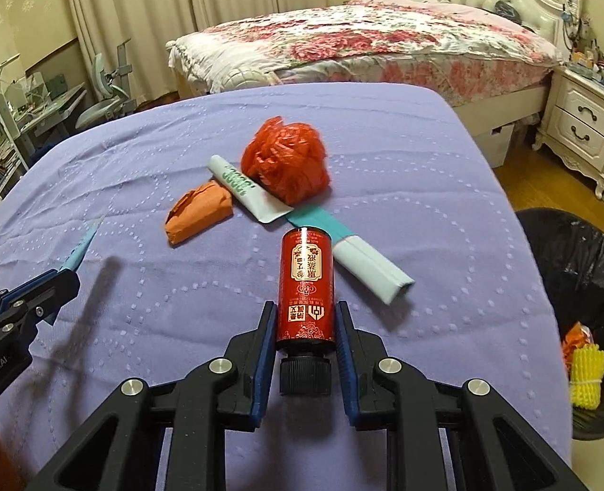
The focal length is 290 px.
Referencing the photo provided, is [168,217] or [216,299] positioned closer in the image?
[216,299]

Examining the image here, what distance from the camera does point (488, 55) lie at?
2.251 feet

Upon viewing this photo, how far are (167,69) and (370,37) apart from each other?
2394 mm

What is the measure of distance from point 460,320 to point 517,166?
1528 mm

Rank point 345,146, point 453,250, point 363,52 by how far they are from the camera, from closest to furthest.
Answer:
1. point 453,250
2. point 345,146
3. point 363,52

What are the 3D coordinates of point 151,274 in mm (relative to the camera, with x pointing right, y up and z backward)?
(-99, -19, -175)

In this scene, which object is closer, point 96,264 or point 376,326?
point 376,326

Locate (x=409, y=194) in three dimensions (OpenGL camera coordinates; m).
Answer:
(0.074, 0.035, -0.192)

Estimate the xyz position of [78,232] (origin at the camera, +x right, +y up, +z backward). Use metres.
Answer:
(-0.213, 0.011, -0.219)

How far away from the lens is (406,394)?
0.065 metres

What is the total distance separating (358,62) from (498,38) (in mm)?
833

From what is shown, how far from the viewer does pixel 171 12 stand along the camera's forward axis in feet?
5.813

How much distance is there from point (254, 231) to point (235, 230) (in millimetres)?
14

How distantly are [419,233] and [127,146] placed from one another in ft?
1.191

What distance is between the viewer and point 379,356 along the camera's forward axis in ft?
0.280

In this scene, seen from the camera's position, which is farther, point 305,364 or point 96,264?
point 96,264

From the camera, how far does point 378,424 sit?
65 mm

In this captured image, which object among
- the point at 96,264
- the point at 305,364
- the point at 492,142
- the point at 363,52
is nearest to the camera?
the point at 305,364

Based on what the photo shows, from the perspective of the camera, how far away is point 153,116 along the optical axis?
381 mm

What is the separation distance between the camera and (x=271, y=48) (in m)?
0.525

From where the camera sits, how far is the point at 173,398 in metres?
0.067

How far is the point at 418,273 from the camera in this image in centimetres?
15.0

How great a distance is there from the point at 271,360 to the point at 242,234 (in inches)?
4.27
